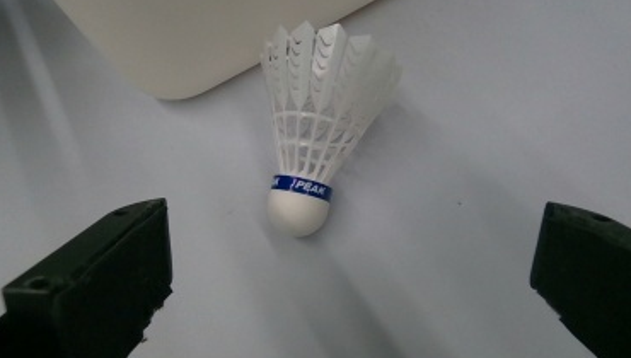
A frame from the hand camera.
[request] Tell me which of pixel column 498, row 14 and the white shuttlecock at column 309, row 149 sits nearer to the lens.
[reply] white shuttlecock at column 309, row 149
